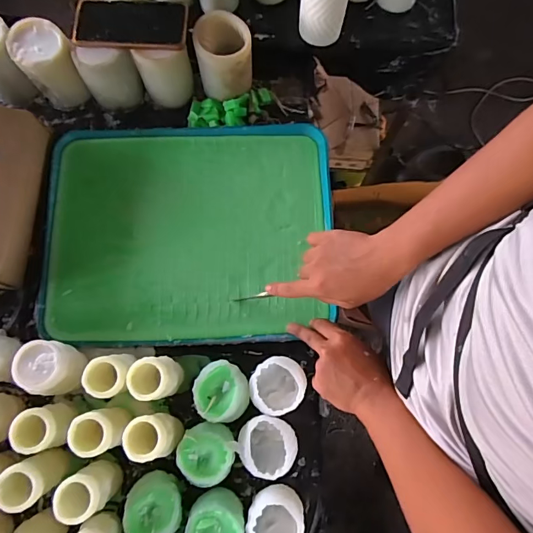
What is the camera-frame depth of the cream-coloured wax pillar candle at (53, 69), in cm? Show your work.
Edges: (16, 22), (86, 101)
Real size across the view ≈ 16.7 cm
Size in the image = √((86 - 16)² + (101 - 22)²) = 106 px
Focal length ≈ 420 px
Distance = focal length · real size / size in the image = 420 · 16.7 / 106 = 66.2 cm
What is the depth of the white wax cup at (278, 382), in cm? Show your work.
Edges: (277, 356), (277, 417)
Real size across the view ≈ 8.4 cm
Size in the image = 417 - 356 = 61 px
Distance = focal length · real size / size in the image = 420 · 8.4 / 61 = 57.8 cm
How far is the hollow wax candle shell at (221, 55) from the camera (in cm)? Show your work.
Edges: (214, 10), (234, 98)
Real size across the view ≈ 14.0 cm
Size in the image = √((234 - 214)² + (98 - 10)²) = 90 px
Distance = focal length · real size / size in the image = 420 · 14.0 / 90 = 65.3 cm
